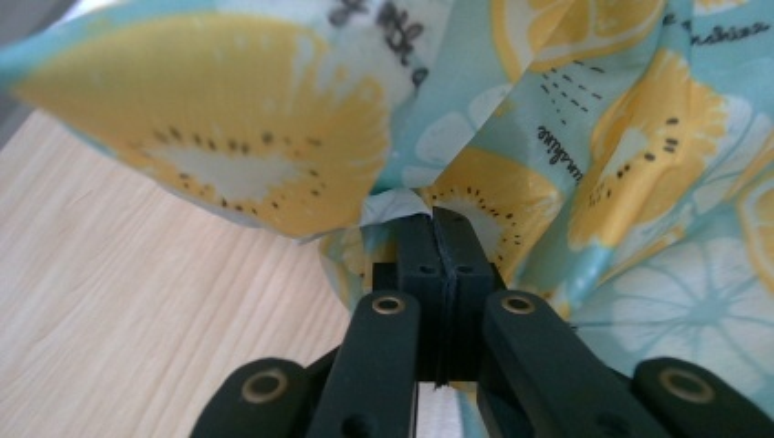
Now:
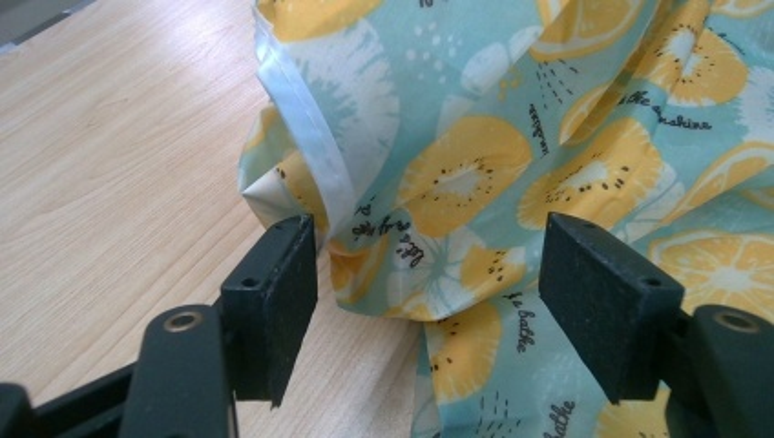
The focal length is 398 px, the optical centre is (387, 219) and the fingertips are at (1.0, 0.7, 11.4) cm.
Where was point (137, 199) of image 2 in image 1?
[121, 301]
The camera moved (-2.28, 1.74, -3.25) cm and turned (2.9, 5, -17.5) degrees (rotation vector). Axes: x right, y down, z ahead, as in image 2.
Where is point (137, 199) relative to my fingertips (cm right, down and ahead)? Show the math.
Match in image 1: (121, 301)
Lens distortion: small
With the camera's turn undone = (121, 301) rotated by (-2.9, -5, 17.5) degrees = (49, 232)
Parallax in x = 49 − 137 = -88 px
Pixels from centre = 49 − 387 = -338 px
Depth = (focal length × move right − pixels from centre × move ahead) / parallax = (398 × (-2.28) − (-338) × (-3.25)) / (-88) = (-907.44 − 1098.5) / (-88) = -2005.94 / (-88) = 22.8 cm
Right of the camera ≈ -14.5 cm
Down from the camera ≈ -1.1 cm
Offset = (right, down, depth) − fingertips = (-14.5, -1.1, 22.8) − (1.0, 0.7, 11.4) = (-15.5, -1.8, 11.4) cm
Between the fingers? no
